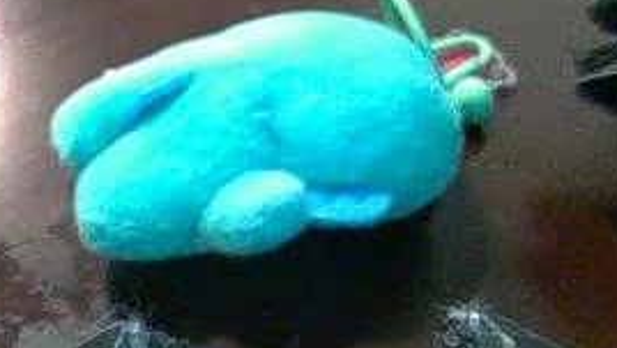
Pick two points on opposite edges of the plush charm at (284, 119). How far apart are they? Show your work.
Real span ≈ 5.1 cm
Endpoints: (254, 22), (318, 226)
Span in pixels = √((318 - 254)² + (226 - 22)²) = 214 px
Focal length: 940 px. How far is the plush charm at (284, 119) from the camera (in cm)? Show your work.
Distance = focal length × real span / span in pixels = 940 × 5.1 / 214 = 22.4 cm
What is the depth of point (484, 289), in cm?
22.2
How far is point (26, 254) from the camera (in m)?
0.23
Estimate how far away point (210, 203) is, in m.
0.21
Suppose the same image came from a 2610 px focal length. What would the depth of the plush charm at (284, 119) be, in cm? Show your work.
Distance = focal length × real span / span in pixels = 2610 × 5.1 / 214 = 62.2 cm
